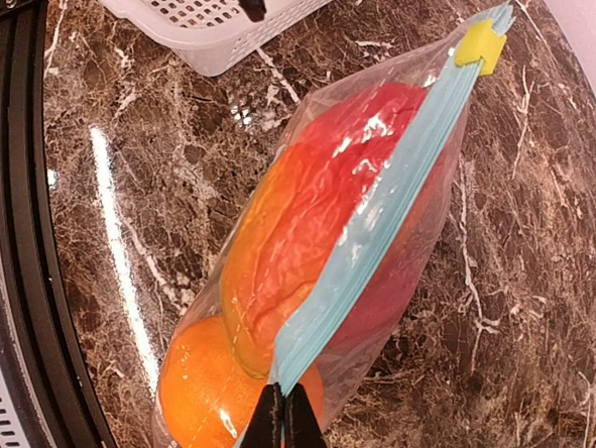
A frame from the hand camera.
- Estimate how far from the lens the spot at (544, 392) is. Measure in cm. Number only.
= 28.4
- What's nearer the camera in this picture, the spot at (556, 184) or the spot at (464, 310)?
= spot at (464, 310)
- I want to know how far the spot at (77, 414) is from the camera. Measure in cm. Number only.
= 20.8
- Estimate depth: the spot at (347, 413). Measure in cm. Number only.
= 24.8
